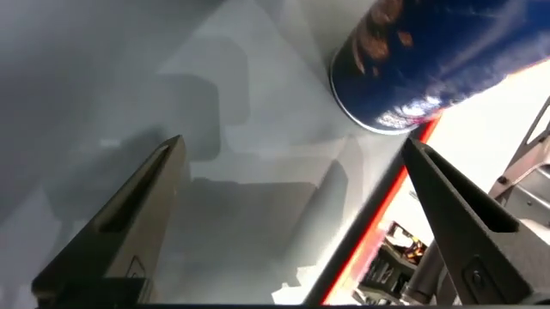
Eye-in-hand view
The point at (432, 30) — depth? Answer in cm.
9.5 centimeters or so.
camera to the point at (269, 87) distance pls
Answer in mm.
158 millimeters, roughly.
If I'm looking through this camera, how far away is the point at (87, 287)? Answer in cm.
Looks like 6.2 centimeters.
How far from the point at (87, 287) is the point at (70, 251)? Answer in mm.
The distance is about 14 millimeters.
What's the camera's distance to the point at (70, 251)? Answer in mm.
I'd estimate 71 millimeters.
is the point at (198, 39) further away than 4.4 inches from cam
yes
